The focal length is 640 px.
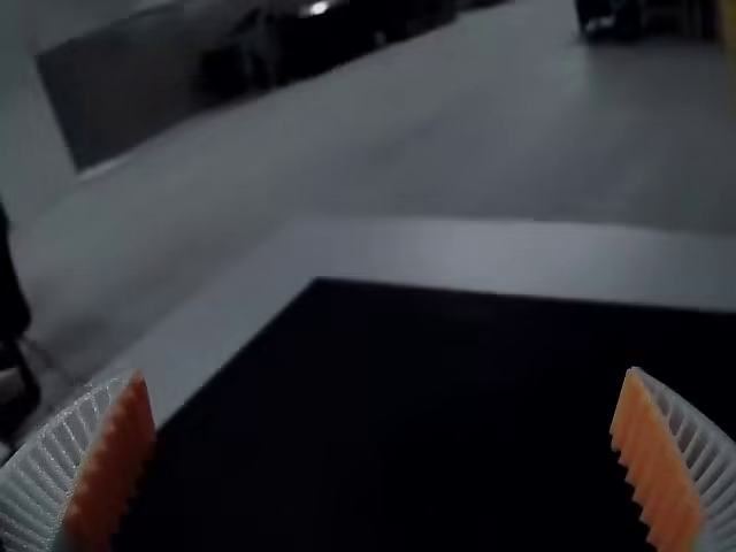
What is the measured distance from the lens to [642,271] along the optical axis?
0.88 meters

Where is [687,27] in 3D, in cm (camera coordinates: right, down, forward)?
(334.4, -283.7, 545.3)

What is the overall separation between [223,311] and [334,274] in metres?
0.20

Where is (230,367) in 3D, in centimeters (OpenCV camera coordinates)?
(-21.2, 11.3, 89.7)

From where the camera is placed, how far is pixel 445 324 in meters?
0.87

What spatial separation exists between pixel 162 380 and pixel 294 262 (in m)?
0.37

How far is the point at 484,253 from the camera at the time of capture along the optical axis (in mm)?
1045

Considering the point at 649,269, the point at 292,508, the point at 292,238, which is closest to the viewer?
the point at 292,508

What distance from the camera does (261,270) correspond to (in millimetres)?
1174

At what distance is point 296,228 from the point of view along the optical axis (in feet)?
4.39

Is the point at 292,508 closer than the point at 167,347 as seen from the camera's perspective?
Yes

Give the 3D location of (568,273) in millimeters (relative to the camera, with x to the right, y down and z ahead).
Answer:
(292, -25, 928)

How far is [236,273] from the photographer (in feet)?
3.92

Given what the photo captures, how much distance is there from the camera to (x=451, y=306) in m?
0.91

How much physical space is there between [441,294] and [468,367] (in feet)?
0.65

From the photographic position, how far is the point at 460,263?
103.4cm

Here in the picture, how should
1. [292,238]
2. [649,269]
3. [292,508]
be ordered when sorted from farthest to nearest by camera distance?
1. [292,238]
2. [649,269]
3. [292,508]

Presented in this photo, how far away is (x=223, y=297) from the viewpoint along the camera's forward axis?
1.11 metres

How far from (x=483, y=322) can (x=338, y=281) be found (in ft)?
1.00

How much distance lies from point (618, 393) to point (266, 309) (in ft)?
1.94

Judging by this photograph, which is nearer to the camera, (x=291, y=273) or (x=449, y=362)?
(x=449, y=362)

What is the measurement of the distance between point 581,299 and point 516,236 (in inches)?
10.08
